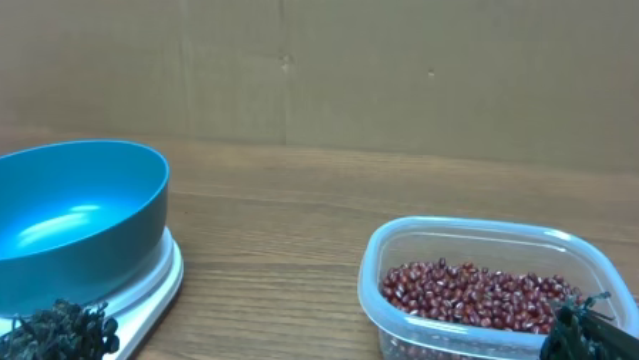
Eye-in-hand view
Input: What's the length of the vector from the spot at (x=155, y=283) to the spot at (x=582, y=333) (mm)?
Output: ~315 millimetres.
Input: Estimate the camera's range to the spot at (x=83, y=263). (in mm)
Output: ~285 millimetres.
Input: The spot at (x=51, y=289) to the spot at (x=83, y=263), how far (mm)?
Output: ~24 millimetres.
Input: camera distance: the spot at (x=155, y=283) less than the spot at (x=180, y=61)? Yes or no?
Output: Yes.
Input: How much more depth does the spot at (x=13, y=53) have than the spot at (x=582, y=333) (mm)?
Output: ~606 millimetres.
